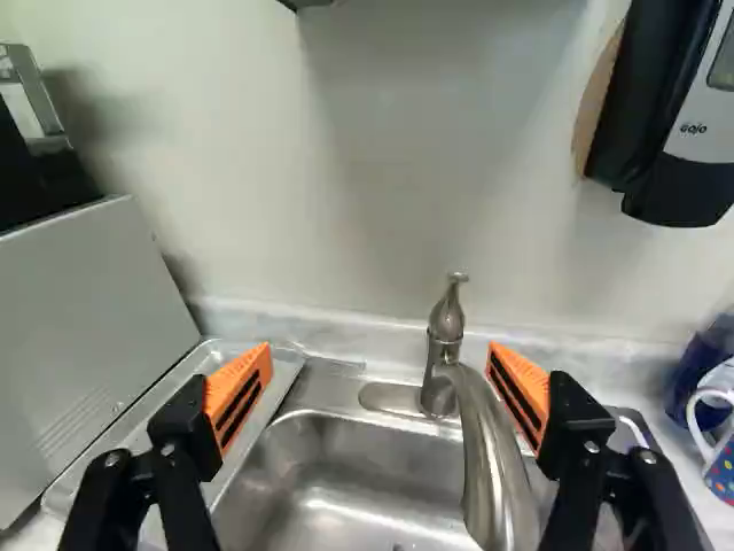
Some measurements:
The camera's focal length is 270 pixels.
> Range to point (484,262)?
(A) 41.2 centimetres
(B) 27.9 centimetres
A
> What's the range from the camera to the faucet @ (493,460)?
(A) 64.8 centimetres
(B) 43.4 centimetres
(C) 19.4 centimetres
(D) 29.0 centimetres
C
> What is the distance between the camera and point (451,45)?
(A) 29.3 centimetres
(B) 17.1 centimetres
A
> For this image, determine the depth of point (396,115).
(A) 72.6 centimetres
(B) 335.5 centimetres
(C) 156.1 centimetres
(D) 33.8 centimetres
D
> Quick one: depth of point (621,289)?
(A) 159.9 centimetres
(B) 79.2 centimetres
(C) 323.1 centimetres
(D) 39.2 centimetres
D
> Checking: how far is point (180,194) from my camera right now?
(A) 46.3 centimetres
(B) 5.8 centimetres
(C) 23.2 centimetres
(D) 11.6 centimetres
A
